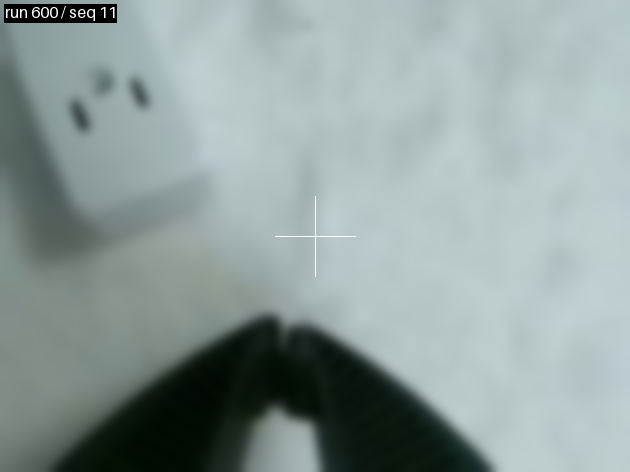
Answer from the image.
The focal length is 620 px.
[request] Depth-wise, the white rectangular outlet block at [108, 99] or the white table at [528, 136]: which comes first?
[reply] Between the white rectangular outlet block at [108, 99] and the white table at [528, 136], the one closer to the camera is the white rectangular outlet block.
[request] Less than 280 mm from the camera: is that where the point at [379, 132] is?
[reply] yep
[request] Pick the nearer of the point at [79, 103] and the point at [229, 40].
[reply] Between the point at [79, 103] and the point at [229, 40], the one more in the foreground is the point at [79, 103].
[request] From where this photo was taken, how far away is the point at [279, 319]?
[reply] The camera sees the point at [279, 319] at a depth of 135 mm.
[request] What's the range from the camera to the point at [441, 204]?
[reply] The distance between the lens and the point at [441, 204] is 146 mm.
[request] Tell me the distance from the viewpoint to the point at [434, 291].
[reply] The depth at the point at [434, 291] is 143 mm.
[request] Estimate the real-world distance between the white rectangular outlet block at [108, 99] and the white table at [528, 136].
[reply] The white rectangular outlet block at [108, 99] and the white table at [528, 136] sit about 94 mm from each other.
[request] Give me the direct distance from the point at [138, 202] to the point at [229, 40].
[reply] The distance separating the point at [138, 202] and the point at [229, 40] is roughly 48 mm.
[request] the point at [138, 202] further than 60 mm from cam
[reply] yep
